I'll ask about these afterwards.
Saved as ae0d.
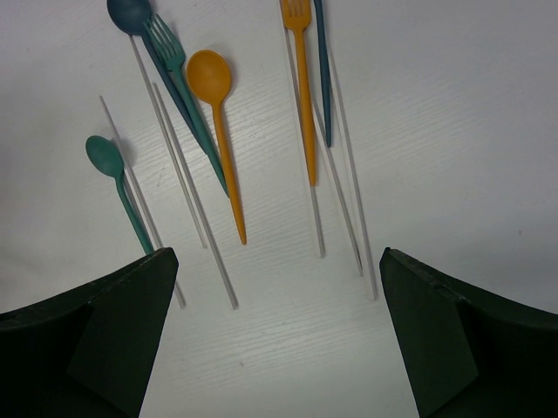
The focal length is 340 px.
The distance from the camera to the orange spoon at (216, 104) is 31.0 cm.
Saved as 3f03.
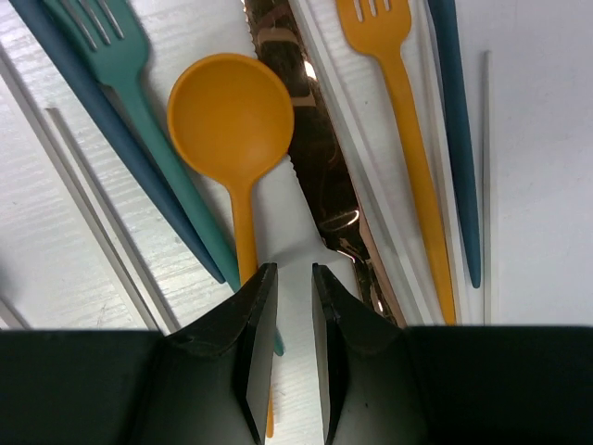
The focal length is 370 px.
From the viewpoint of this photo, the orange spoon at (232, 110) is 12.1 cm away.
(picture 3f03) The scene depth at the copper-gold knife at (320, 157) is 13.7 cm.
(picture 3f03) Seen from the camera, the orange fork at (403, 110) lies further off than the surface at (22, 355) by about 9.6 cm.
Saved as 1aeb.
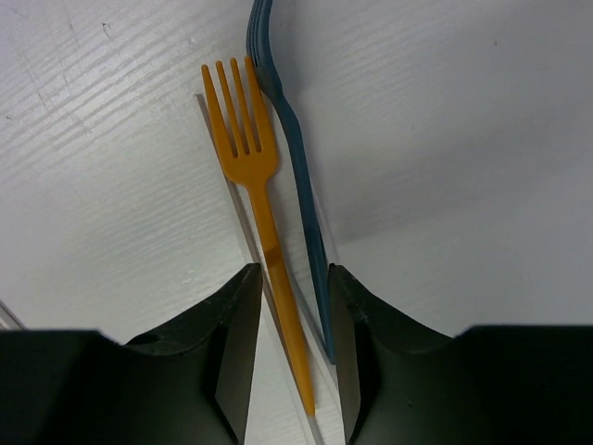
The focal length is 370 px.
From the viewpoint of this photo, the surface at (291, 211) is 15.8 cm away.
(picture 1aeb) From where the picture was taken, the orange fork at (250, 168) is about 14.6 cm away.
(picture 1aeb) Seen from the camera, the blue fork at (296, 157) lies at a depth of 14.7 cm.
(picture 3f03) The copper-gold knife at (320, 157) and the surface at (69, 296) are 11.9 cm apart.
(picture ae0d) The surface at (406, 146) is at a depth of 27.7 cm.
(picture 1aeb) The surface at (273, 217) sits 15.9 cm from the camera.
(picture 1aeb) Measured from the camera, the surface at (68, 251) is 16.8 cm away.
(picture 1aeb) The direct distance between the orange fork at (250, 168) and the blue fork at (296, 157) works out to 1.9 cm.
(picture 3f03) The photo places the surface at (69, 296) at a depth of 15.2 cm.
